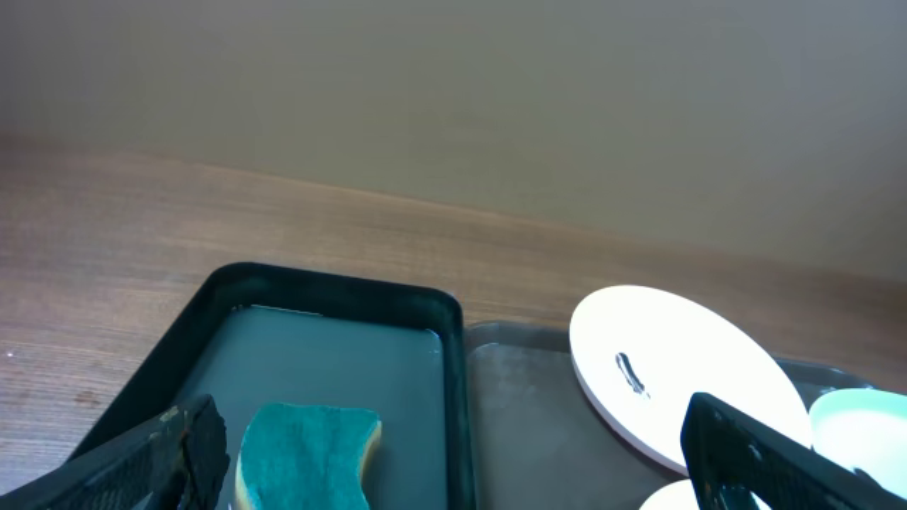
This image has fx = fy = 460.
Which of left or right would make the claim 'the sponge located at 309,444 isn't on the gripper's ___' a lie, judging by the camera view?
Left

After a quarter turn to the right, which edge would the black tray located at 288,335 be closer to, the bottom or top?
Top

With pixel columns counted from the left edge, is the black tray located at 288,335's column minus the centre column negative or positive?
Negative

